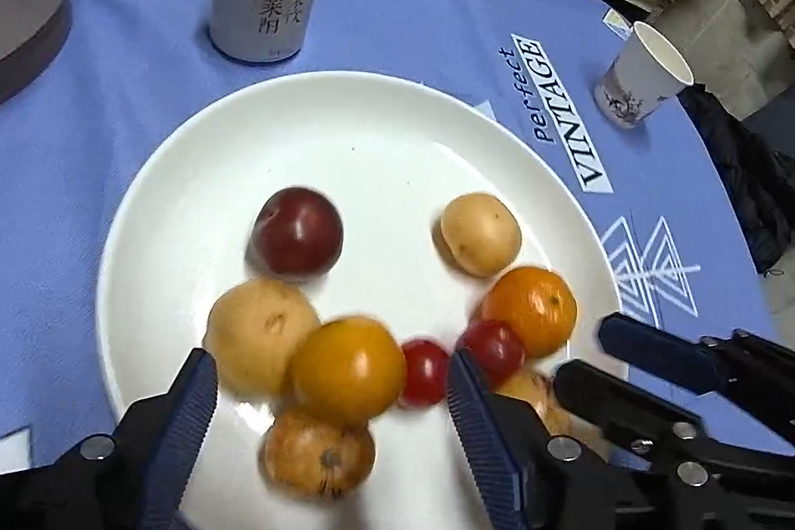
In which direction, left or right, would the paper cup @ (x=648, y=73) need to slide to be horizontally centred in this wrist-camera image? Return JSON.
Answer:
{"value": "left"}
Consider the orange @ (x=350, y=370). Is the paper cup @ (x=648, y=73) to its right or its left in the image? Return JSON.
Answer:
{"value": "right"}
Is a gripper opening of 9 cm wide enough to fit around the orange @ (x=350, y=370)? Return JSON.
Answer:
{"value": true}
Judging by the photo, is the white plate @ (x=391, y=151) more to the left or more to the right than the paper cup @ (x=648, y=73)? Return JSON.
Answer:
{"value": "left"}
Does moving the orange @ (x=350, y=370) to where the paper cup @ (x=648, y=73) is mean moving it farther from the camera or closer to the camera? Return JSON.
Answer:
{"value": "farther"}
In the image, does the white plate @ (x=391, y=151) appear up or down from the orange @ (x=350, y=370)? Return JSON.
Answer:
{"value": "up"}
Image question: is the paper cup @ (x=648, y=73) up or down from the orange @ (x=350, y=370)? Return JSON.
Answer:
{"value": "up"}
